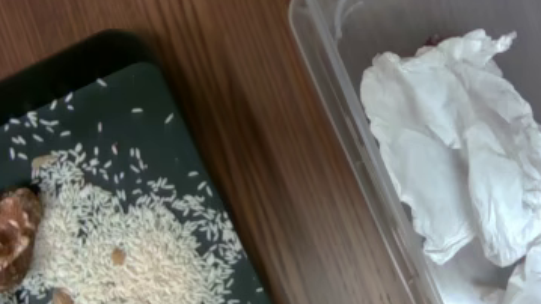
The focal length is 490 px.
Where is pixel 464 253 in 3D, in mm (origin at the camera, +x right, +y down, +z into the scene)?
(127, 66, 304)

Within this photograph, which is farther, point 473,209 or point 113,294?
point 113,294

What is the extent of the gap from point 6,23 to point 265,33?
170 mm

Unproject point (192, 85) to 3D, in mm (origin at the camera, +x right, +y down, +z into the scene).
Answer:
(-50, -43, 332)

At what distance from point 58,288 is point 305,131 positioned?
0.631 feet

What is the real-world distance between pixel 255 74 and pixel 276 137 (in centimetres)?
4.4

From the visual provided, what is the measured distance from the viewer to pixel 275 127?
0.326 meters

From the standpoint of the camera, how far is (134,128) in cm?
33.2

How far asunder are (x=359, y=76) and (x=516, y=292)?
6.59 inches

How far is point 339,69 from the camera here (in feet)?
0.759

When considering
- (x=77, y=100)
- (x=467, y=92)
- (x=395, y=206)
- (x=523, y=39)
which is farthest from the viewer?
(x=77, y=100)

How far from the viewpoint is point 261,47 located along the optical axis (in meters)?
0.328

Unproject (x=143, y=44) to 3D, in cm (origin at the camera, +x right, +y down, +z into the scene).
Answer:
(-7.5, -6.5, 31.2)

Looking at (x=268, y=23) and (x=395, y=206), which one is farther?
(x=268, y=23)

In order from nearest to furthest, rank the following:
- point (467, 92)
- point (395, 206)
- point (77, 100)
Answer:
point (467, 92) < point (395, 206) < point (77, 100)

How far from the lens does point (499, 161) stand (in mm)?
246

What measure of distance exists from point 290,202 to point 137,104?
117mm

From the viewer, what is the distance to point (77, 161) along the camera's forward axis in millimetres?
336

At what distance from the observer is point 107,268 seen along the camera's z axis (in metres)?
0.331

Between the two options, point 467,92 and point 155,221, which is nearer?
point 467,92

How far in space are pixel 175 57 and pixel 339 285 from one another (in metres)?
0.185

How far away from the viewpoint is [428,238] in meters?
0.294

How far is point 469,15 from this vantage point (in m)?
0.314
